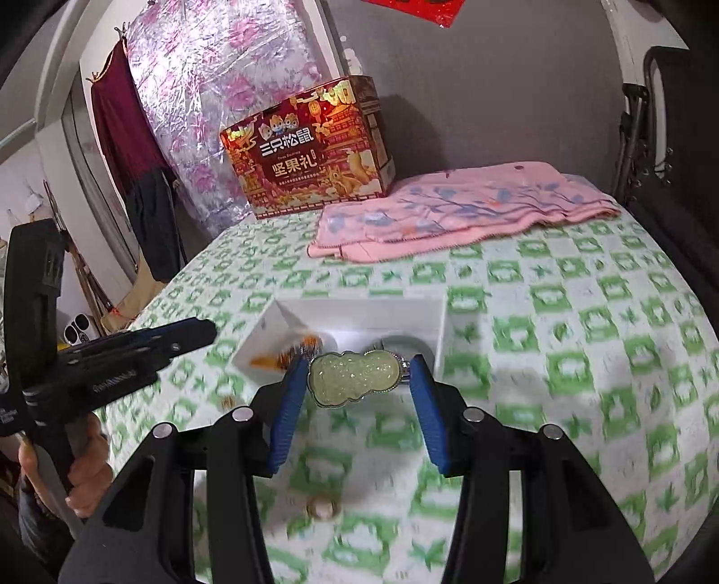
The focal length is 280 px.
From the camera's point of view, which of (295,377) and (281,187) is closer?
(295,377)

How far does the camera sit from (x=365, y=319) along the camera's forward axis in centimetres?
27.2

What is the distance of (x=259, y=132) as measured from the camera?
0.547 meters

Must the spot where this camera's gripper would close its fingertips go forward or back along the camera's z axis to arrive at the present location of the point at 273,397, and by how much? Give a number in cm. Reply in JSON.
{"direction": "back", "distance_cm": 3.9}

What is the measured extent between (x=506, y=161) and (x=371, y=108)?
0.374m

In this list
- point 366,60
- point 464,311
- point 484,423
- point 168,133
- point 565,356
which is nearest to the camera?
point 484,423

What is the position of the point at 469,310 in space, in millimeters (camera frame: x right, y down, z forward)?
(113, 15, 264)

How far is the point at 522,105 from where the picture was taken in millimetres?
476

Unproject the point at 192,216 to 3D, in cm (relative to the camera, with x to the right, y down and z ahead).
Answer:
(-70.0, -33.0, 98.4)

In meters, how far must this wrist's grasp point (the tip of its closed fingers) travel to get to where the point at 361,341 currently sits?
0.143

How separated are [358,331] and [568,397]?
8.30 inches

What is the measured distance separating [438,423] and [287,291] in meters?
0.331

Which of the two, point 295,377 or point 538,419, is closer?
point 295,377

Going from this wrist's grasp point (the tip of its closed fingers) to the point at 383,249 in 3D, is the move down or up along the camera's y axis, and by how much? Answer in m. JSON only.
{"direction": "up", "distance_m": 0.099}

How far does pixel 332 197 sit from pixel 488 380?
1.764 ft

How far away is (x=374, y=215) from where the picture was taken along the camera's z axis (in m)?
0.474

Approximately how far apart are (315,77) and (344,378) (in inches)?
28.89

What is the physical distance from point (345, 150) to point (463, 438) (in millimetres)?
575

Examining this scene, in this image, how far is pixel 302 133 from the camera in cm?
52.4

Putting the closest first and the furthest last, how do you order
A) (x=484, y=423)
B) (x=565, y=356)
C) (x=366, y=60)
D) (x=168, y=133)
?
1. (x=484, y=423)
2. (x=565, y=356)
3. (x=366, y=60)
4. (x=168, y=133)

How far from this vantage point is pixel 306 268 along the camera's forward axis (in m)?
0.414

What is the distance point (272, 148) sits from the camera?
1.873 ft

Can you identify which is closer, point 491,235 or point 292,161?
point 491,235

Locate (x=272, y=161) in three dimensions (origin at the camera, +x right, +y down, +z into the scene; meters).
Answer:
(-0.206, -0.326, 0.594)

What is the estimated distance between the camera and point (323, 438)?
0.200 meters

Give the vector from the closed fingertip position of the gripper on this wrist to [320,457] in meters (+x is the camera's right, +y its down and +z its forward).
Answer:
(-0.030, 0.090, 0.058)

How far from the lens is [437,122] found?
1.944 feet
